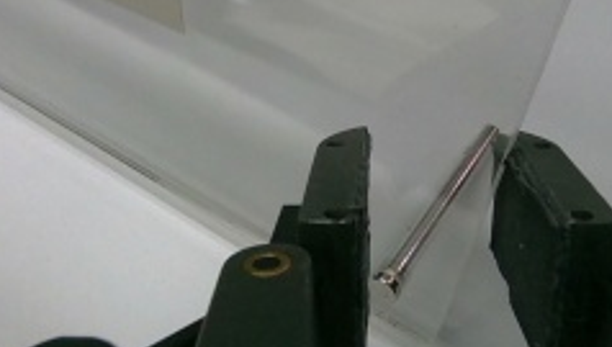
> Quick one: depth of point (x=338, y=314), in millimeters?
80
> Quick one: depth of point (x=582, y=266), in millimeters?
72
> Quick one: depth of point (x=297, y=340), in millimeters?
60
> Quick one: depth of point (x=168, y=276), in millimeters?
154
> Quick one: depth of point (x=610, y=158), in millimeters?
155
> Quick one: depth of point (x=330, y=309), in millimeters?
80
